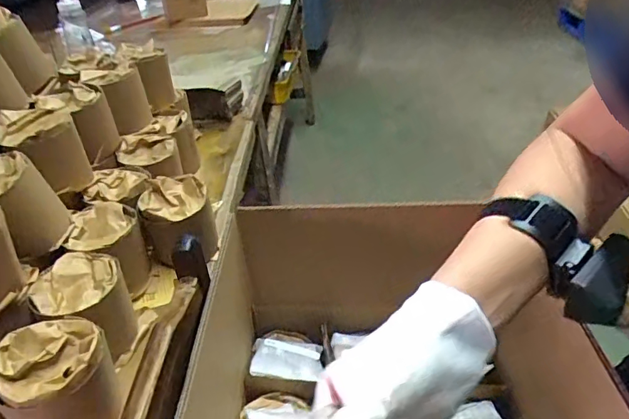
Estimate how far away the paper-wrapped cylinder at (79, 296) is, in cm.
55.0
